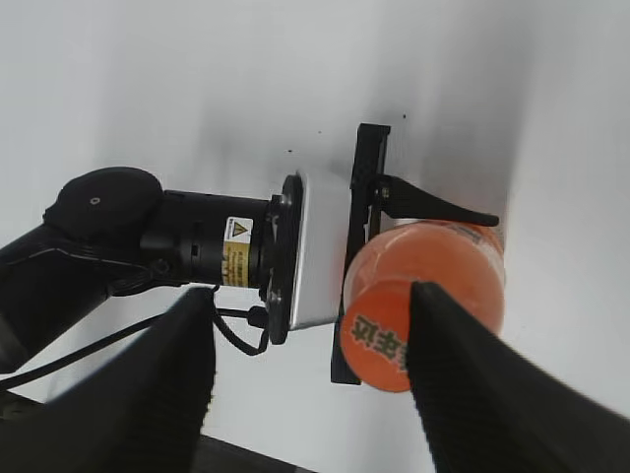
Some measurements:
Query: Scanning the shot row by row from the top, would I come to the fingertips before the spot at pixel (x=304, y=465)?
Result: yes
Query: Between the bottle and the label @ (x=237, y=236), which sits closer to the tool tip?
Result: the bottle
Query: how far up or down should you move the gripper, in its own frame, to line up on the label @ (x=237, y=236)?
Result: 4.7 cm down
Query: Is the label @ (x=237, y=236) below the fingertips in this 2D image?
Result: no
